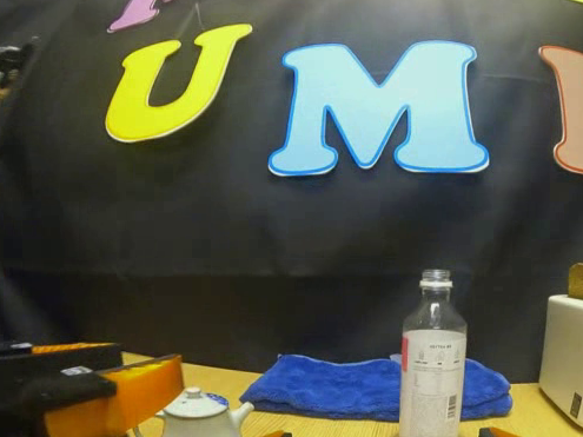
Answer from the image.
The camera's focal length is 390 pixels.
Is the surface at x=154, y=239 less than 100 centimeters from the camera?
Yes

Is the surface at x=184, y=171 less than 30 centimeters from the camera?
No

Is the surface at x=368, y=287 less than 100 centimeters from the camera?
Yes

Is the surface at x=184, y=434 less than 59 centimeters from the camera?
Yes

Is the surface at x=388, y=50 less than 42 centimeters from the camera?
No

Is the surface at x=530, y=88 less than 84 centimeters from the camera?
Yes

